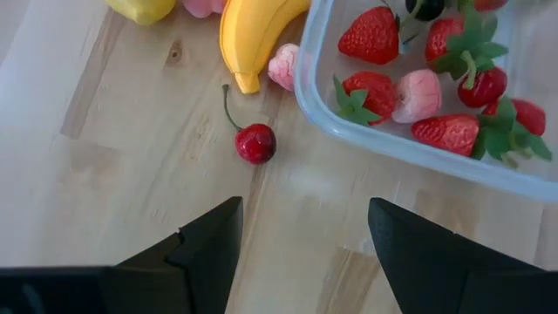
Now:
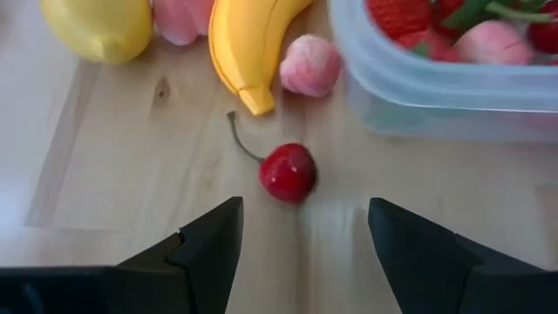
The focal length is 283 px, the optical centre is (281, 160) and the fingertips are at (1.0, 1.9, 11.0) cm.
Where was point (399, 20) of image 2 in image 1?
[362, 51]
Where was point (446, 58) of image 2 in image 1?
[376, 101]
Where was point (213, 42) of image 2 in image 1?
[222, 30]
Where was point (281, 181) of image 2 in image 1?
[248, 149]
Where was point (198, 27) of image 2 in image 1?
[213, 5]
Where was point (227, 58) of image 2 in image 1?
[231, 48]
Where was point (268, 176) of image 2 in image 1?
[240, 143]
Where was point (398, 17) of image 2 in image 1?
[361, 48]
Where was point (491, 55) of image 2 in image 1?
[415, 96]
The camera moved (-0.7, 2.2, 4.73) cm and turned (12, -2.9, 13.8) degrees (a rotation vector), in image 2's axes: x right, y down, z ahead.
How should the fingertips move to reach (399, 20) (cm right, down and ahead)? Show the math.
Same point in image 1: (362, 51)
Lens distortion: small
With the camera's turn undone = (362, 51) rotated by (-12, 2.9, -13.8) degrees = (352, 97)
Parallax in y = 97 - 20 = 77 px
Pixels from centre = 97 - 160 = -63 px
Depth = (focal length * move down - pixels from centre * move ahead) / parallax = (283 * 2.2 - (-63) * 4.73) / 77 = (622.6 - (-297.99)) / 77 = 920.59 / 77 = 12.0 cm
Right of the camera = (x - centre x) * depth / focal length = (399 - 281) * 12.0 / 283 = 5.0 cm
Down from the camera = (y - centre y) * depth / focal length = (20 - 160) * 12.0 / 283 = -5.9 cm
From the fingertips = (right, down, depth) - fingertips = (5.0, -5.9, 12.0) - (1.0, 1.9, 11.0) = (4.0, -7.8, 1.0) cm
If I closed now, would that point be between the fingertips? no
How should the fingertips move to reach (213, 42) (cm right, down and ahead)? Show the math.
Same point in image 1: (222, 30)
Lens distortion: small
With the camera's turn undone = (222, 30) rotated by (-12, 2.9, -13.8) degrees = (220, 111)
Parallax in y = 111 - 42 = 69 px
Pixels from centre = 111 - 160 = -49 px
Depth = (focal length * move down - pixels from centre * move ahead) / parallax = (283 * 2.2 - (-49) * 4.73) / 69 = (622.6 - (-231.77)) / 69 = 854.37 / 69 = 12.4 cm
Right of the camera = (x - centre x) * depth / focal length = (213 - 281) * 12.4 / 283 = -3.0 cm
Down from the camera = (y - centre y) * depth / focal length = (42 - 160) * 12.4 / 283 = -5.2 cm
From the fingertips = (right, down, depth) - fingertips = (-3.0, -5.2, 12.4) - (1.0, 1.9, 11.0) = (-4.0, -7.1, 1.4) cm
If I closed now, would that point be between the fingertips? no
